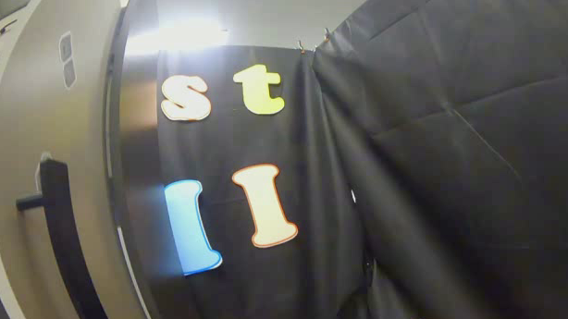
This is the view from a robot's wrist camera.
Which is farther from the spot the photo was taken from, the spot at pixel <318, 87> or the spot at pixel <426, 79>? Reply in plain English.
Between the spot at pixel <426, 79> and the spot at pixel <318, 87>, the one that lies farther from the camera is the spot at pixel <318, 87>.

whats closer to the camera the spot at pixel <459, 90> or the spot at pixel <410, 28>
Reply in plain English.
Between the spot at pixel <459, 90> and the spot at pixel <410, 28>, the one that comes first in depth is the spot at pixel <459, 90>.

Camera distance of the spot at pixel <399, 276>? (Unit: centimetres) Reply in plain English.
The spot at pixel <399, 276> is at a depth of 84.8cm.

Let me know the depth of the spot at pixel <399, 298>. (Unit: centimetres) Reply in plain English.
The camera's distance to the spot at pixel <399, 298> comes out to 87.1cm.

Depth estimate for the spot at pixel <102, 183>, please. (Unit: centimetres) Reply in plain English.
The spot at pixel <102, 183> sits 31.8cm from the camera.

What's the distance between the spot at pixel <410, 28> and the spot at pixel <399, 298>? (Unit: centimetres) Reply in plain English.
As the crow flies, the spot at pixel <410, 28> to the spot at pixel <399, 298> is 103.0cm.

